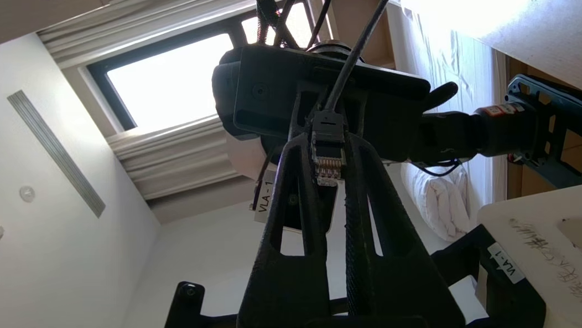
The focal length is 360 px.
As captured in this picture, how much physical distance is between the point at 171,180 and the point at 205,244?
2.321 ft

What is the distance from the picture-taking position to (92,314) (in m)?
2.429

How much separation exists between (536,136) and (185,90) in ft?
9.634

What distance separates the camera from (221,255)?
309.6cm

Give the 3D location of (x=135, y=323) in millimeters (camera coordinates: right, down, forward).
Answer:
(-1165, 1193, 2682)

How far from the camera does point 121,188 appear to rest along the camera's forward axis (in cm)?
313.3

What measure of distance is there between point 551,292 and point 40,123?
284.3 centimetres

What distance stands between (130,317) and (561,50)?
3098mm

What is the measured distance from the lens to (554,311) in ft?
0.740

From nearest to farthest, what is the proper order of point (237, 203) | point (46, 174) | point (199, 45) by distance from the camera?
point (46, 174) < point (199, 45) < point (237, 203)

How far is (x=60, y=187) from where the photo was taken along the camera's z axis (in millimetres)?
2438

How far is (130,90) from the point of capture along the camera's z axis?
310.6cm

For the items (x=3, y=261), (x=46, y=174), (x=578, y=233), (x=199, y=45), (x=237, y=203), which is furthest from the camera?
(x=237, y=203)

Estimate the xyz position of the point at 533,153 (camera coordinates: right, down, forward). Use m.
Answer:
(0.396, -0.017, 0.568)

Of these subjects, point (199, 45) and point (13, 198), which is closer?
point (13, 198)

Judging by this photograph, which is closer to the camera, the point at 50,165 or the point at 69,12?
the point at 69,12

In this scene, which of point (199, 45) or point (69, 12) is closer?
point (69, 12)

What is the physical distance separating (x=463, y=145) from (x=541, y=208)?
27.9 centimetres

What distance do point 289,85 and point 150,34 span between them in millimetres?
2858

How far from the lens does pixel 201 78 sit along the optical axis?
10.065 ft

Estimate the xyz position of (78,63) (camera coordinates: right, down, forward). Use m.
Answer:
(-1.665, -0.787, 2.778)

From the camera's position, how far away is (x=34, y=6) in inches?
31.42

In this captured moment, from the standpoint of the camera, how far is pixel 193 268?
9.935ft
